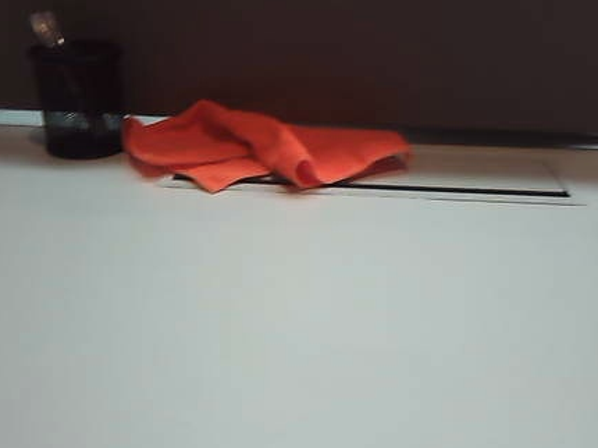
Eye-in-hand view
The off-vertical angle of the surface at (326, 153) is 86°.
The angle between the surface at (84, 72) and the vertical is 0°.
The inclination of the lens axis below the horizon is 26°.
